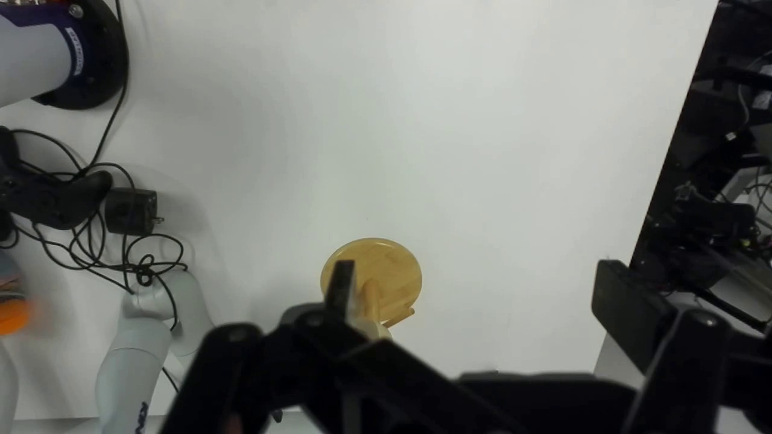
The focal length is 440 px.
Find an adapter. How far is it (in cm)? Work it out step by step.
Location: (131, 211)
Edge pixels: (130, 235), (135, 188)
Size in pixels = sqrt((135 - 130)^2 + (235 - 188)^2) = 47 px
True size ≈ 6.9 cm
Depth = focal length * true size / size in pixels = 440 * 6.9 / 47 = 64.6 cm
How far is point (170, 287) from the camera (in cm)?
68.2
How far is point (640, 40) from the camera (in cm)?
57.2
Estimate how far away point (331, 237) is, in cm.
69.3
